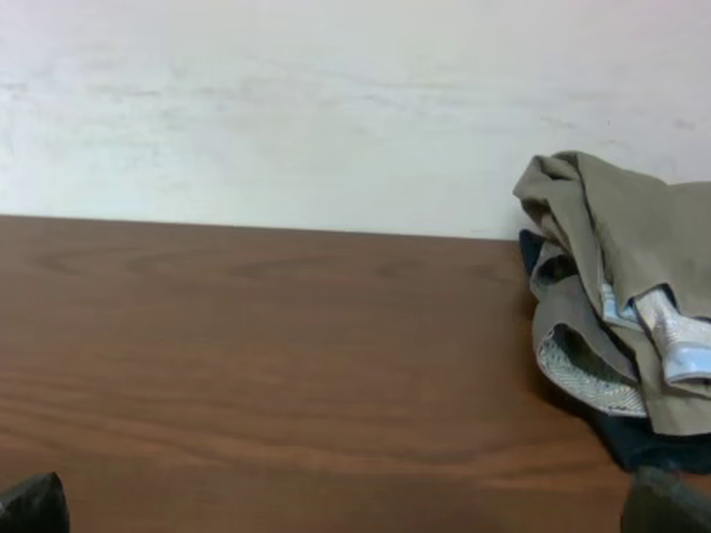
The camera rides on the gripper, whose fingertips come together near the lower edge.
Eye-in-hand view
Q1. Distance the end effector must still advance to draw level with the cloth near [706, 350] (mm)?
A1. Approx. 185 mm.

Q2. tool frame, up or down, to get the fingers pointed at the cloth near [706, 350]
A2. Down.

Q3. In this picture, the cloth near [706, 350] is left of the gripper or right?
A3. Right.

